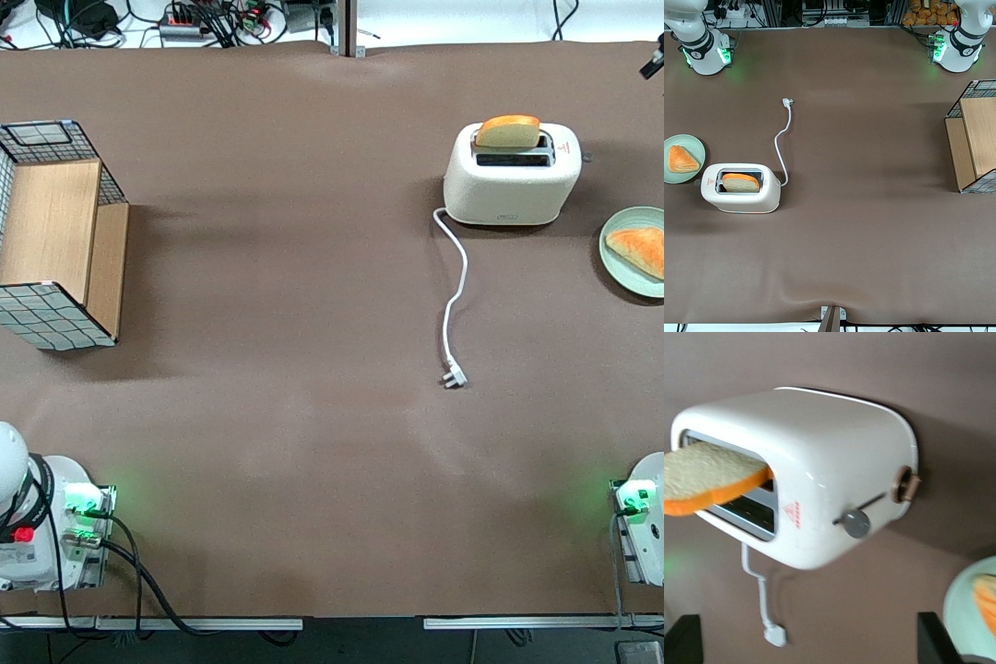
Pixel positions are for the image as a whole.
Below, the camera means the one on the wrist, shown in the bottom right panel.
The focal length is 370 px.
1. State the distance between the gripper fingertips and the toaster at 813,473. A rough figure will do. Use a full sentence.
The gap from the gripper tips to the toaster at 813,473 is around 14cm.
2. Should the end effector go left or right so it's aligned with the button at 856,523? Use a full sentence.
In the photo, the button at 856,523 is found to the right of the gripper.
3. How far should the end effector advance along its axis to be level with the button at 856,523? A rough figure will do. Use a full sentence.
Counting only the direction the gripper points, the button at 856,523 is ahead of the jaw tips by 14cm.
